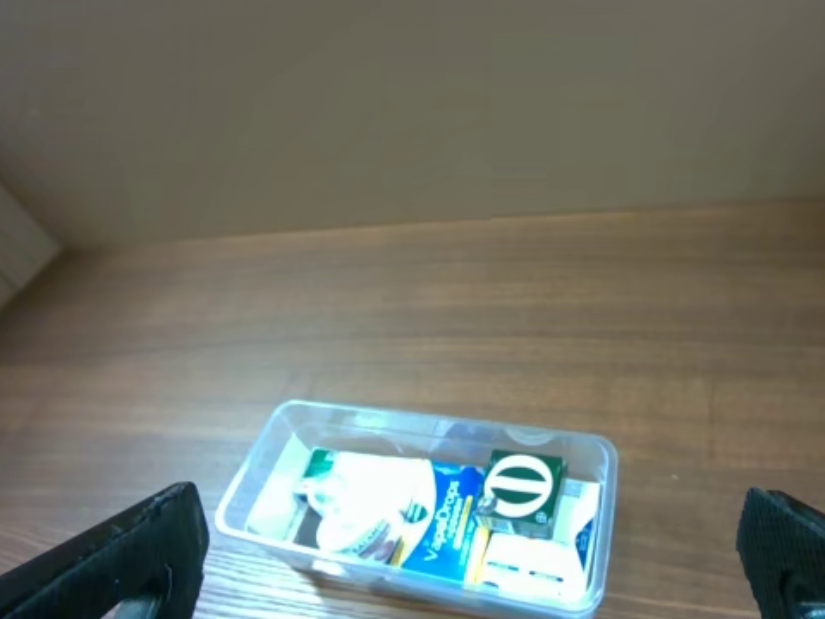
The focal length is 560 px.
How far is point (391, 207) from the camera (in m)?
0.847
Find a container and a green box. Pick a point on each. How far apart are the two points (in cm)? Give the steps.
Container: pixel (332, 427), depth ≈ 53.6 cm
Green box: pixel (516, 509), depth ≈ 43.8 cm
Offset across the image ≈ 17.7 cm
Depth offset = 53.6 − 43.8 = 9.8 cm
Straight-line distance = √(offset across the image² + depth offset²) = √(17.7² + 9.8²) = 20.2 cm
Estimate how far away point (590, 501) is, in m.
0.459
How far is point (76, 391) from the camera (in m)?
0.751
